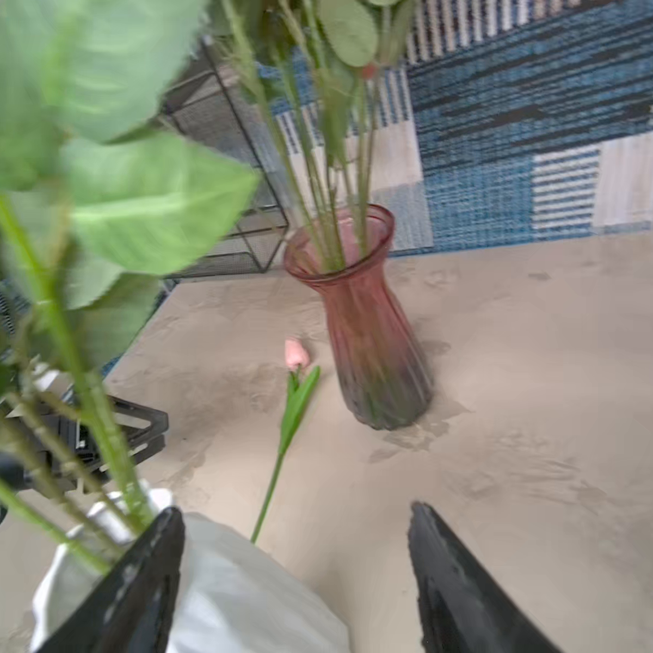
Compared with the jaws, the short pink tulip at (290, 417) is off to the left.
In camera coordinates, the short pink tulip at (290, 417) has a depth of 479 millimeters.
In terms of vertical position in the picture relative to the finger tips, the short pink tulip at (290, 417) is further up.
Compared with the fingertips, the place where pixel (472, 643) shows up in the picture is lower.
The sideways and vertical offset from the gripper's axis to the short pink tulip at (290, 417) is 11 millimeters left and 228 millimeters down.
